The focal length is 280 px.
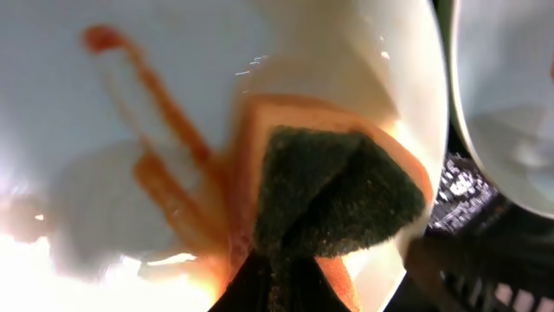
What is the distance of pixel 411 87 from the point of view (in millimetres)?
90

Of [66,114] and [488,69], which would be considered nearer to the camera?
[66,114]

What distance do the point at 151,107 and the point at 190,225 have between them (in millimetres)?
38

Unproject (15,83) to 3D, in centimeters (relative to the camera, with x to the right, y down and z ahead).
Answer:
(-6.2, -1.7, 6.5)

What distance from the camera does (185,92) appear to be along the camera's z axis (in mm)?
77

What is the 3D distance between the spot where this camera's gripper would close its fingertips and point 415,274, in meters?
0.06

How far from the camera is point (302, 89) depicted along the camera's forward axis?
0.09 metres

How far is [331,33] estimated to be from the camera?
0.273 feet

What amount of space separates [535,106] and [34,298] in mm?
193

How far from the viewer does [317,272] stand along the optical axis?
0.07m

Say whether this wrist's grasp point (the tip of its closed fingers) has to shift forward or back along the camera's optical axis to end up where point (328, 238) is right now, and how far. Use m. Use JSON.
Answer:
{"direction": "back", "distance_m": 0.020}

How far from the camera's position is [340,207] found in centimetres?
7.3

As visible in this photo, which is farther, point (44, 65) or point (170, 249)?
point (170, 249)

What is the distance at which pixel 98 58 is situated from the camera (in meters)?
0.07

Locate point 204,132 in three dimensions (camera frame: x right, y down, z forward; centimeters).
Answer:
(-2.1, -0.7, 8.1)

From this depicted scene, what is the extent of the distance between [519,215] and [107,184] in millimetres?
196

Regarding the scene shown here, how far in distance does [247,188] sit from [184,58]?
3.9 centimetres

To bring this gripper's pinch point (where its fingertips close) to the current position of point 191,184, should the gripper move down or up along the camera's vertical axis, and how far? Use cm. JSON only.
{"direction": "up", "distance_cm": 2.5}

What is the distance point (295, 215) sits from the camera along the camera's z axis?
0.07 m

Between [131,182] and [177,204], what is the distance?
0.58 inches

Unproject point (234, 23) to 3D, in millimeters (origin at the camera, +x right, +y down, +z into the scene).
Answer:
(-12, -36, 75)

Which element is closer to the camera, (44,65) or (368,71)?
(44,65)

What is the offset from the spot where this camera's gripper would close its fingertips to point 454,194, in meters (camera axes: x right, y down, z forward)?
(0.085, -0.016, 0.039)

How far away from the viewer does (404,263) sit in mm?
115
